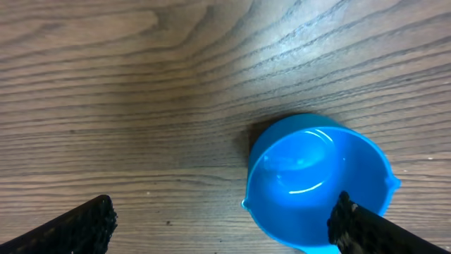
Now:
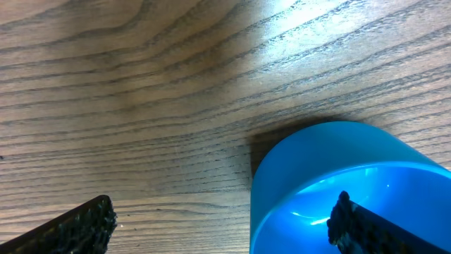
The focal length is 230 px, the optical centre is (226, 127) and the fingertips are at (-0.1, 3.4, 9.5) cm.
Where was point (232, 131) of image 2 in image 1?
[237, 120]
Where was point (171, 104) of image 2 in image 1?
[198, 99]
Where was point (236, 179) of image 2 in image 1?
[238, 157]
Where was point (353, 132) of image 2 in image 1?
[320, 126]
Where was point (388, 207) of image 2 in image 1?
[343, 178]
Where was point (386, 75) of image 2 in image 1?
[339, 87]
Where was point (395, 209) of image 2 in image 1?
[346, 178]
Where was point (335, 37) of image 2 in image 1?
[306, 61]
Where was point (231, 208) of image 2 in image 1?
[233, 181]
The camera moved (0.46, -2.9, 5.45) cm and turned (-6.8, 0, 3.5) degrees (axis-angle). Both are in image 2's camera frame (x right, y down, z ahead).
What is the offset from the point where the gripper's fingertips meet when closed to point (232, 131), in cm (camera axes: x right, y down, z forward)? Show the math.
In image 1: (237, 120)
Lens distortion: small
Corrected for the turn = (237, 120) rotated by (6.8, 0, -3.5) degrees = (236, 92)
Disparity in y = 92 - 131 = -39 px
Pixels from centre = 92 - 127 = -35 px
Depth = (focal length · move down - pixels from centre · move ahead) / disparity = (230 · (-2.9) - (-35) · 5.45) / (-39) = (-667 - (-190.75)) / (-39) = -476.25 / (-39) = 12.2 cm
Right of the camera = (x - centre x) · depth / focal length = (232 - 226) · 12.2 / 230 = 0.3 cm
Down from the camera = (y - centre y) · depth / focal length = (131 - 127) · 12.2 / 230 = 0.2 cm
Offset = (right, down, depth) - fingertips = (0.3, 0.2, 12.2) - (-0.1, 3.4, 9.5) = (0.4, -3.2, 2.7) cm
Would the fingertips close on that exact spot? no
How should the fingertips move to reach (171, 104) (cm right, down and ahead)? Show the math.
In image 1: (198, 99)
Lens distortion: small
Corrected for the turn = (198, 99) rotated by (6.8, 0, -3.5) degrees = (195, 73)
Disparity in y = 73 - 104 = -31 px
Pixels from centre = 73 - 127 = -54 px
Depth = (focal length · move down - pixels from centre · move ahead) / disparity = (230 · (-2.9) - (-54) · 5.45) / (-31) = (-667 - (-294.3)) / (-31) = -372.7 / (-31) = 12.0 cm
Right of the camera = (x - centre x) · depth / focal length = (171 - 226) · 12.0 / 230 = -2.9 cm
Down from the camera = (y - centre y) · depth / focal length = (104 - 127) · 12.0 / 230 = -1.2 cm
Offset = (right, down, depth) - fingertips = (-2.9, -1.2, 12.0) - (-0.1, 3.4, 9.5) = (-2.8, -4.6, 2.5) cm
Would the fingertips close on that exact spot? no
